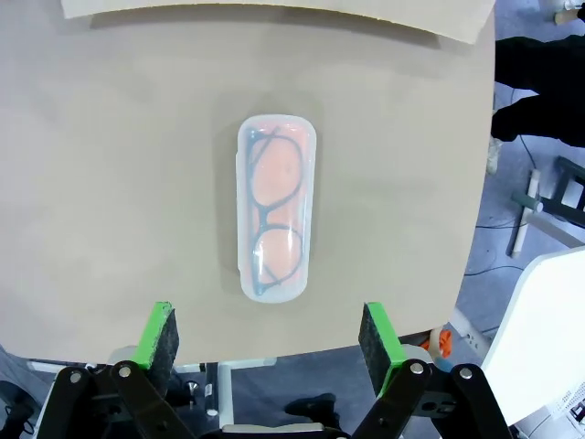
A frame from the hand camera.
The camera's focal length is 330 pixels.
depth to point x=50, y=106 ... 8 in
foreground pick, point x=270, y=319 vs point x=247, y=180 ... Point x=247, y=180
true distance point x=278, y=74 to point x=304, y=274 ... 7 in
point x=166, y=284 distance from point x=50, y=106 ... 8 in
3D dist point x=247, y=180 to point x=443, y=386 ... 8 in
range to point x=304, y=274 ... 11 in
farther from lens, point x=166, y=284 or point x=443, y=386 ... Point x=166, y=284
